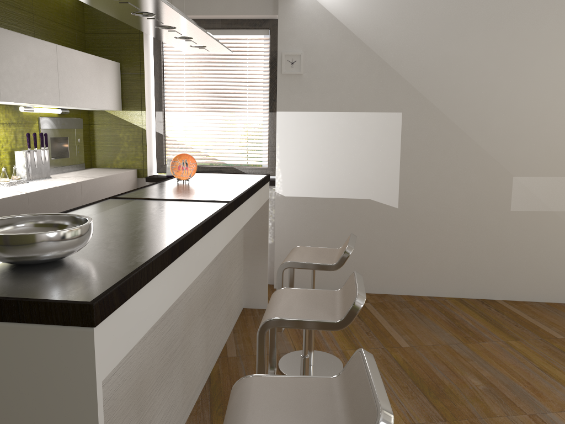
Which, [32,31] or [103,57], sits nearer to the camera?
[32,31]

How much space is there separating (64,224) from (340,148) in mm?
3123

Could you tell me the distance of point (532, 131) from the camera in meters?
4.16

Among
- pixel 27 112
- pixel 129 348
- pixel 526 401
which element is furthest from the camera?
pixel 27 112

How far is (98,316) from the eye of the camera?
1.07 meters

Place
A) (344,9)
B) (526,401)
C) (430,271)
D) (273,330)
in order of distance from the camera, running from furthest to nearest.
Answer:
(430,271) → (344,9) → (526,401) → (273,330)

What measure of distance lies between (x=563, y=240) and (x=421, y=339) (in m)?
1.74

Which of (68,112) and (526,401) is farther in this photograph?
(68,112)

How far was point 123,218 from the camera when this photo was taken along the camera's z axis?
6.64 feet

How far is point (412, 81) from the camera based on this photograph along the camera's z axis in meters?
4.19

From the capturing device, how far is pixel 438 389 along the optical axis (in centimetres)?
289

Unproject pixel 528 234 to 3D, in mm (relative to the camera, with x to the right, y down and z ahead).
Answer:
(2169, 197, 4309)

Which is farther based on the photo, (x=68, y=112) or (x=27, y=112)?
(x=68, y=112)

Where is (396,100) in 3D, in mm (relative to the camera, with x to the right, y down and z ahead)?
(990, -961, 4230)

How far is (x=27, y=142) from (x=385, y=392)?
10.5 feet

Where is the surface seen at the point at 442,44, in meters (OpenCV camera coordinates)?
(1.35, -1.41, 4.12)

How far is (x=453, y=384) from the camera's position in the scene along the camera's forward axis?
2953mm

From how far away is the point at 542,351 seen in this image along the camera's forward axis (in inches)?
134

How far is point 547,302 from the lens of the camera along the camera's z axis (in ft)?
14.4

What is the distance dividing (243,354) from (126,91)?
2726 millimetres

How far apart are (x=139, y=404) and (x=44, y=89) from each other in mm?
2414

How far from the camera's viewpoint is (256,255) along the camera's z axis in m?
4.04

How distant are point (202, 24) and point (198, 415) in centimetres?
345
